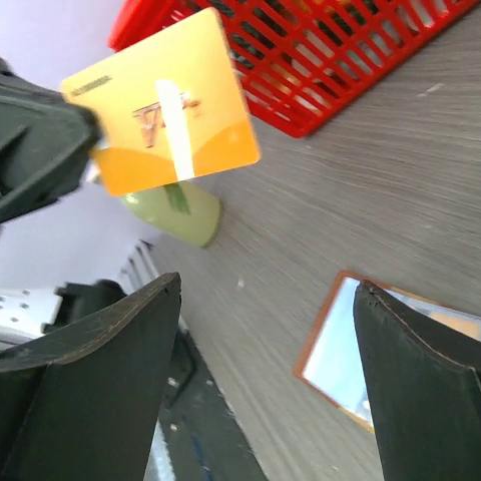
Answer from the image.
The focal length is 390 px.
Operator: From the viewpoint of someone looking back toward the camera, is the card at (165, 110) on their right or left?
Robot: right
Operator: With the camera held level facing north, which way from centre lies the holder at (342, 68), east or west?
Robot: east
